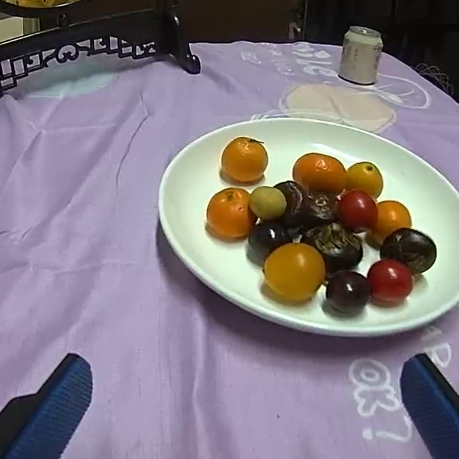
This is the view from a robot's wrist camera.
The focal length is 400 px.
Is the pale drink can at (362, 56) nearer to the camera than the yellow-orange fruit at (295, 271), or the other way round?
The yellow-orange fruit.
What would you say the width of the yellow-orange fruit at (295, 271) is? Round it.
About 4 cm.
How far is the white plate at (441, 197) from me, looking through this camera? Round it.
That's 33 cm.
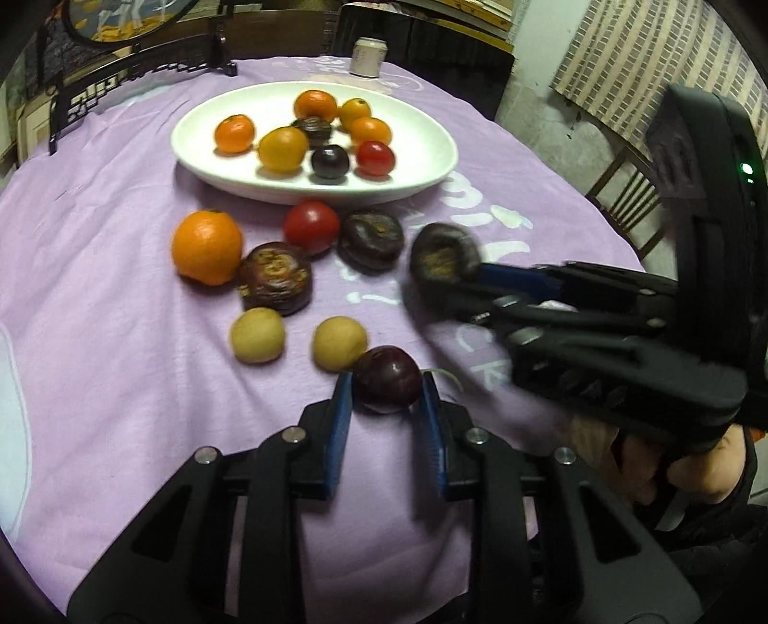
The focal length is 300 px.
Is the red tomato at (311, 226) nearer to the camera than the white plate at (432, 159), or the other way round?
The red tomato.
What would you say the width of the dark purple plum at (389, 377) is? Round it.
About 3 cm.
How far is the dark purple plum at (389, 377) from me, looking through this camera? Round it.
That's 11 cm.
